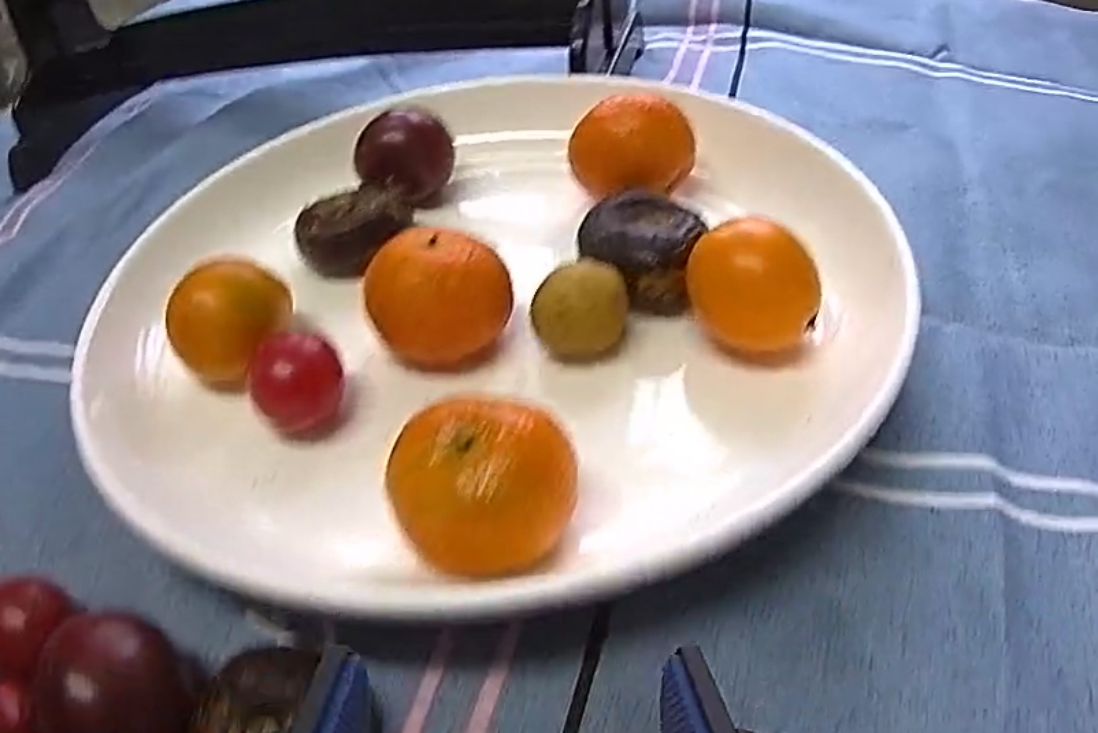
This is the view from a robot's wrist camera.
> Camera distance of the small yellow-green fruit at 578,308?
approximately 9.2 in
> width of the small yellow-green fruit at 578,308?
approximately 1.1 in
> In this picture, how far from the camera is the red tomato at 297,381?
approximately 8.8 in
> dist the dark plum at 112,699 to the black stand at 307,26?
approximately 14.6 in
